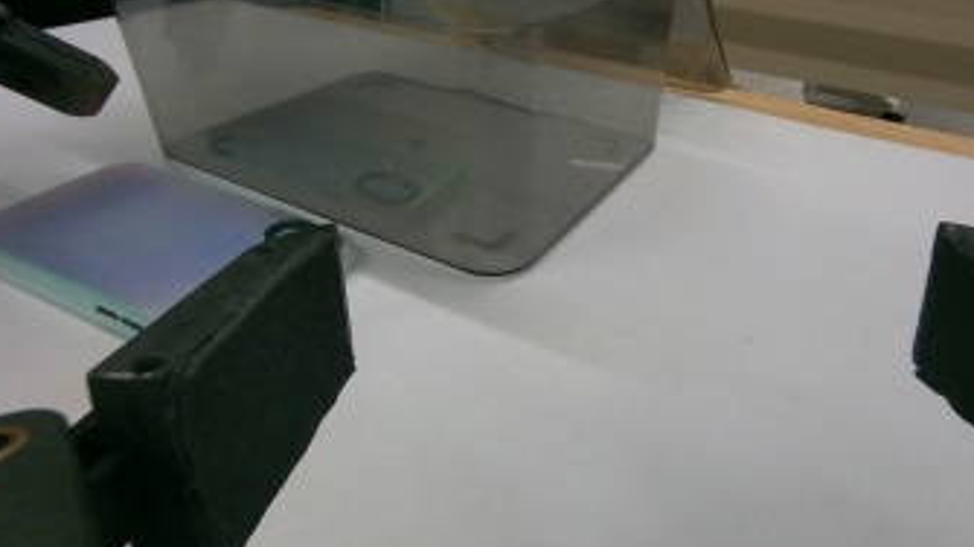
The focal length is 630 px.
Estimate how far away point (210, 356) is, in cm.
6.2
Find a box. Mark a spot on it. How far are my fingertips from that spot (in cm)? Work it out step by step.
Where the fingertips would meet: pixel (627, 257), depth ≈ 11.2 cm
Box: pixel (405, 77), depth ≈ 21.8 cm
Ahead = object depth − fingertip depth = 21.8 − 11.2 = 10.6 cm
Right of the fingertips ≈ -6.8 cm
Down from the fingertips ≈ -5.5 cm
Distance = √(ahead² + right² + down²) = √(10.6² + (-6.8)² + (-5.5)²) = 13.7 cm
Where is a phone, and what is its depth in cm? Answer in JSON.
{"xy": [109, 245], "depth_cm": 25.6}
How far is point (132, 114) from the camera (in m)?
0.37
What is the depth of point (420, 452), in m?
0.18
